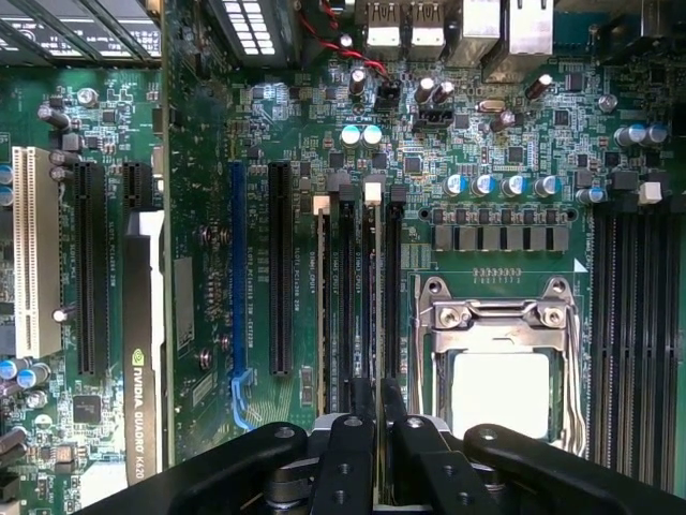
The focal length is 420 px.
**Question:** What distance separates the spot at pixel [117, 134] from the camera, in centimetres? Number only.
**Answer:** 18.3

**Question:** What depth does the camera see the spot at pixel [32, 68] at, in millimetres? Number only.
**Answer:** 181

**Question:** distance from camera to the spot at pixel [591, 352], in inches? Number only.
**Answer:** 7.5

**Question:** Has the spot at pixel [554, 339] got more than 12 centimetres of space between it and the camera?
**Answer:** Yes

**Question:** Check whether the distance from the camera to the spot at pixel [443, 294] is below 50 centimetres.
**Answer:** Yes

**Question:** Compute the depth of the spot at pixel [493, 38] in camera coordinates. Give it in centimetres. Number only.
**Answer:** 15.8

